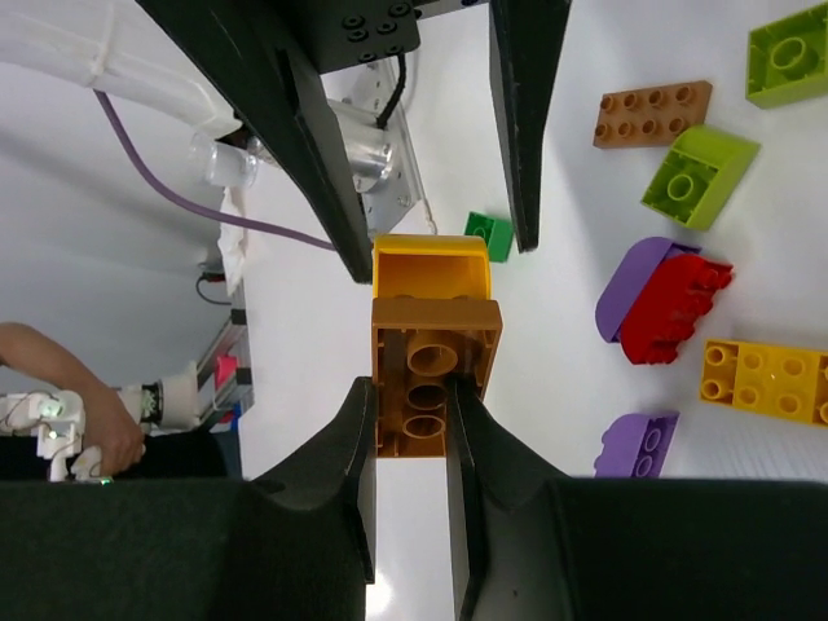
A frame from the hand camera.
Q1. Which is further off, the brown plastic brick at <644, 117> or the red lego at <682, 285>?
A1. The brown plastic brick lies farther out.

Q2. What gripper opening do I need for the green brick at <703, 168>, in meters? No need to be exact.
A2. It measures about 0.04 meters.

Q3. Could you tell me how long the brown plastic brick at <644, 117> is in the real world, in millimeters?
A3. Estimated 61 millimeters.

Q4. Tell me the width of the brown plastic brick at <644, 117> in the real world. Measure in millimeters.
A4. Roughly 33 millimeters.

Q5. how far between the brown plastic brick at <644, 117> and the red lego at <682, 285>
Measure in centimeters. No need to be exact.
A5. Around 11 centimeters.

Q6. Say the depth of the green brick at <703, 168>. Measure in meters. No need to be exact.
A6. 0.25 meters.

